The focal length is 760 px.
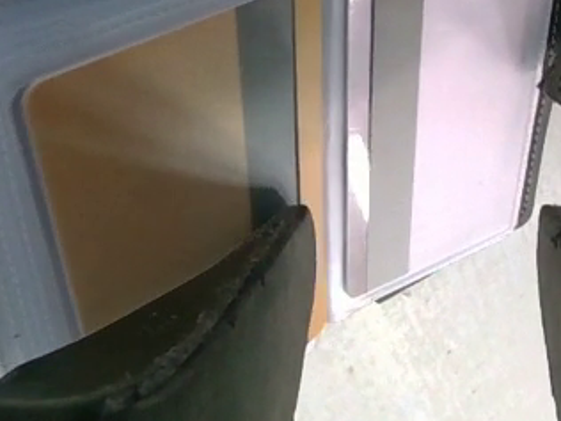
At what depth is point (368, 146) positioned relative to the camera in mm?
158

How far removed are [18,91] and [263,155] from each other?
4.5cm

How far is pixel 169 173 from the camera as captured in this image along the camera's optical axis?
12.6 centimetres

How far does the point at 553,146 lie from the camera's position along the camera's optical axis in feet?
0.722

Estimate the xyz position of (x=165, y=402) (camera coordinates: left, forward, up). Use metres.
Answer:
(0.009, 0.071, -0.016)

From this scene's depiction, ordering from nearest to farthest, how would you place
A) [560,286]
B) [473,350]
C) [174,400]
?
[174,400]
[560,286]
[473,350]

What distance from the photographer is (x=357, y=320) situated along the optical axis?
0.211m

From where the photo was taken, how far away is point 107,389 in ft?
0.228

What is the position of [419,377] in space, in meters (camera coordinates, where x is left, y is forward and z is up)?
(-0.045, 0.245, -0.053)

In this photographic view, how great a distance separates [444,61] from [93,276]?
0.083 metres

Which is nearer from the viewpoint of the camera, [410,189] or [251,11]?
[251,11]

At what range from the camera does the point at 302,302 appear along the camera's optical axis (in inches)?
5.41

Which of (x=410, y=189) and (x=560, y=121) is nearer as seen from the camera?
(x=410, y=189)

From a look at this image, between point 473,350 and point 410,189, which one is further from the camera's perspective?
point 473,350

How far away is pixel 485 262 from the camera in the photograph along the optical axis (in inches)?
9.15

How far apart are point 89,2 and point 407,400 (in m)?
0.178

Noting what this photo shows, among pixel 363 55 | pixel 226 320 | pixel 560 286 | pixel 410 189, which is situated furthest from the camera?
pixel 410 189

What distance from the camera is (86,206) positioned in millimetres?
120

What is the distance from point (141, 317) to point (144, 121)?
3.3cm

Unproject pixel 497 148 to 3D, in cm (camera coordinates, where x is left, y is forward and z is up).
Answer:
(-5.6, 18.9, 1.6)

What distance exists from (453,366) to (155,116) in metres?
0.168

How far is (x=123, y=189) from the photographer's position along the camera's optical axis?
0.122 meters
